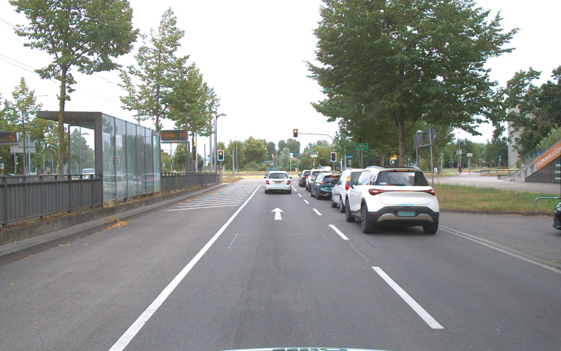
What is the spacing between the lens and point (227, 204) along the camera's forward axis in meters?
21.4

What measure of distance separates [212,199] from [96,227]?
12668 millimetres

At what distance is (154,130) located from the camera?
2014cm

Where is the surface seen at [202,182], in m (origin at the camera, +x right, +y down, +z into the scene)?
(-5.84, 0.69, 33.39)

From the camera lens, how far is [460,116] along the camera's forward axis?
71.3ft

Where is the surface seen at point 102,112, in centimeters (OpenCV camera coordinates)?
(-544, -170, 1410)

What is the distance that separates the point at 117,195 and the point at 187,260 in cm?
817

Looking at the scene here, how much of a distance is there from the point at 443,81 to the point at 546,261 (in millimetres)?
14805

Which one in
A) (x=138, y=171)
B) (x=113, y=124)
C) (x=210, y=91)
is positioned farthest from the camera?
(x=210, y=91)

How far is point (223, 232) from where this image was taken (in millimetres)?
11604

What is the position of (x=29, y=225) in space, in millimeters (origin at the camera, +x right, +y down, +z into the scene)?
(-5152, 1020, 9516)

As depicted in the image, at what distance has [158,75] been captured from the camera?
21.9 m

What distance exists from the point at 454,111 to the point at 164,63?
13.7 m

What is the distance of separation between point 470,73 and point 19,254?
20.1 meters

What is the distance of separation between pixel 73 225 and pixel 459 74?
60.8 feet

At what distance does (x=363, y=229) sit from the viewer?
1235 cm

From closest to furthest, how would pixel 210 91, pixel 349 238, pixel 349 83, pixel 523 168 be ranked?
pixel 349 238
pixel 349 83
pixel 210 91
pixel 523 168

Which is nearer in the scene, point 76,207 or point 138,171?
point 76,207

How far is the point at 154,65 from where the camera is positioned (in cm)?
2151

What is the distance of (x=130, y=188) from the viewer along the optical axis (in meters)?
17.3

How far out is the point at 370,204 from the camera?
1140cm

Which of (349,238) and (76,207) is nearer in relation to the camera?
(349,238)

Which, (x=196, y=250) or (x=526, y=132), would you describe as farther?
(x=526, y=132)
